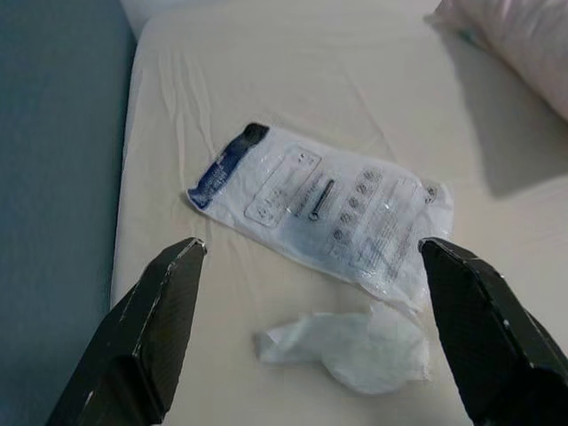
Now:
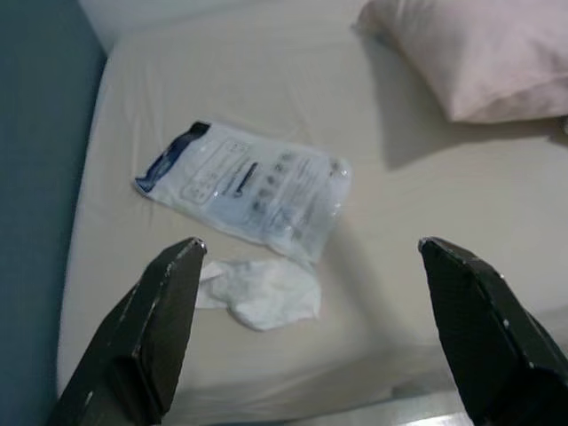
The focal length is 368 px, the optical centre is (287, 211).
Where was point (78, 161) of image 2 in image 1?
[114, 164]
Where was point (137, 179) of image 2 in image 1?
[188, 191]
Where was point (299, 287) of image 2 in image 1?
[403, 341]
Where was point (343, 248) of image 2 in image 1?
hidden
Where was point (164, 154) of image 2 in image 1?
[218, 162]
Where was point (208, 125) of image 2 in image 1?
[266, 128]
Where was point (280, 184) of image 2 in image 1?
[364, 208]
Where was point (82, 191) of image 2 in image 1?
[123, 202]
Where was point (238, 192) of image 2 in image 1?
[313, 215]
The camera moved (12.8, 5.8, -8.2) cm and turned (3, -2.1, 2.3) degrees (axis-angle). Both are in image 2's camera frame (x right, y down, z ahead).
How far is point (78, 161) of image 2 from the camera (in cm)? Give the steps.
In image 1: (114, 164)
Lens distortion: small
Corrected for the turn = (114, 164) rotated by (-3, 2.1, -2.3) degrees = (130, 191)
Shift in x = 130 − 78 = 52 px
Pixels from centre = 130 − 287 = -157 px
Depth = (focal length × move right − pixels from centre × move ahead) ÷ shift = (368 × 12.8 − (-157) × (-8.2)) ÷ 52 = (4710.4 − 1287.4) ÷ 52 = 3423 ÷ 52 = 65.8 cm
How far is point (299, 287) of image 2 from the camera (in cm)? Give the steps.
In image 1: (403, 341)
Lens distortion: small
Corrected for the turn = (403, 341) rotated by (-3, 2.1, -2.3) degrees = (426, 360)
Shift in x = 426 − 299 = 127 px
Pixels from centre = 426 − 287 = 139 px
Depth = (focal length × move right − pixels from centre × move ahead) ÷ shift = (368 × 12.8 − 139 × (-8.2)) ÷ 127 = (4710.4 − (-1139.8)) ÷ 127 = 5850.2 ÷ 127 = 46.1 cm
